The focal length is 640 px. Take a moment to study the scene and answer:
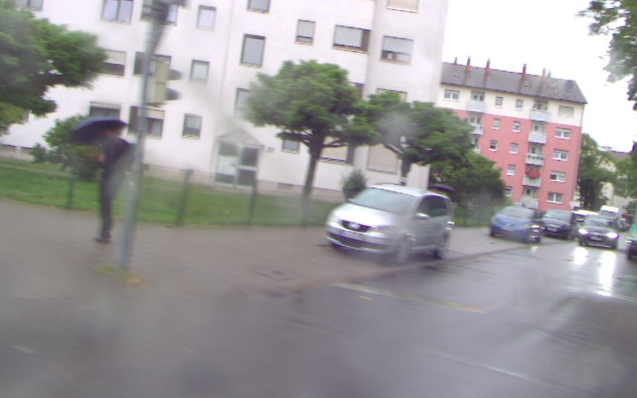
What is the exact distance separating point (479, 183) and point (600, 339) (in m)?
32.2

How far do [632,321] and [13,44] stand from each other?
49.5 ft

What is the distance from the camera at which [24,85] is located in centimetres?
1767

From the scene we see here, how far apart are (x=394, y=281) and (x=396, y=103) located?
16387 millimetres

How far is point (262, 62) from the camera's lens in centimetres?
3332

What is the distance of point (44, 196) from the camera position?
48.1 ft

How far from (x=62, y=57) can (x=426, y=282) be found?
11.6m

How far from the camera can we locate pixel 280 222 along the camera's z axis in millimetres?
17048

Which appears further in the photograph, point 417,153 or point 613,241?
point 613,241

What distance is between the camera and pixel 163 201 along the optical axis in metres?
17.7

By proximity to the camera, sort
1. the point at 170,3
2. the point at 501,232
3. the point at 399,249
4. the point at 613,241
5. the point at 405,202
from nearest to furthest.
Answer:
the point at 170,3
the point at 399,249
the point at 405,202
the point at 501,232
the point at 613,241

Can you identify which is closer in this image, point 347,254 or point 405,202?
point 347,254

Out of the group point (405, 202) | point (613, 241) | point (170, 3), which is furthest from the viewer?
point (613, 241)

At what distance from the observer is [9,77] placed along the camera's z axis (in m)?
16.4

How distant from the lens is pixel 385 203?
52.6ft

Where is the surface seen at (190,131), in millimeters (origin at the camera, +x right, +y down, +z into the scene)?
(-6561, -3381, 33592)

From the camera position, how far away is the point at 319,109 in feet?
64.2

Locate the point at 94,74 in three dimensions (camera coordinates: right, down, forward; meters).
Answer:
(-6.36, -3.41, 18.61)

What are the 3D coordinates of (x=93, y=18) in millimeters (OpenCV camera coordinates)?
(-11780, -9159, 34249)

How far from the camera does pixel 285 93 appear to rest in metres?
20.1

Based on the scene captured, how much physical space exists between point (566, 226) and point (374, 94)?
13.3m

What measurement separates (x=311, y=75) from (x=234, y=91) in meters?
12.8
